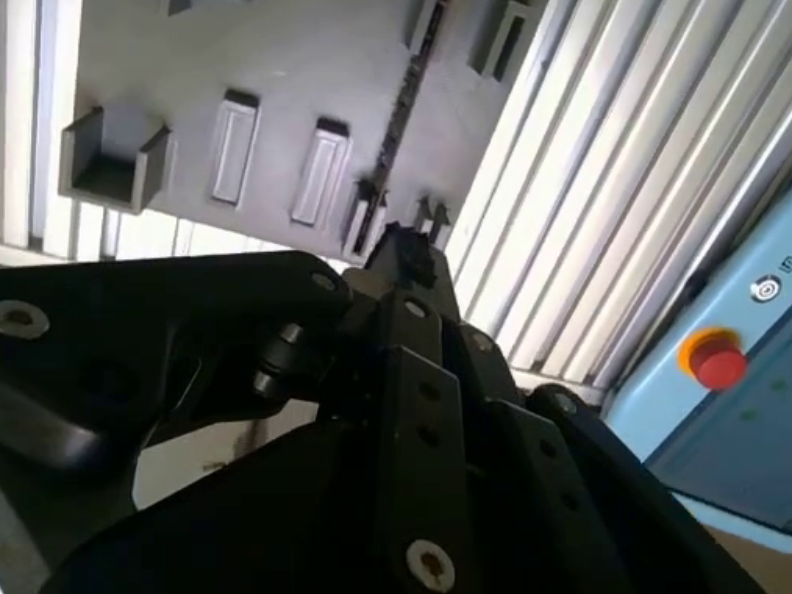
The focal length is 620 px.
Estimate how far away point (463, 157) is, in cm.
32.9
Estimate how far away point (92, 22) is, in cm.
28.8
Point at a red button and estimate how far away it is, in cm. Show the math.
Position in the image: (719, 363)
Edges: (700, 382), (737, 345)
Apparent size = √((737 − 700)² + (382 − 345)²) = 52 px
Actual size ≈ 2.9 cm
Distance from the camera = focal length × actual size ÷ apparent size = 620 × 2.9 ÷ 52 = 34.6 cm
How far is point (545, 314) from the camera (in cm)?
39.3
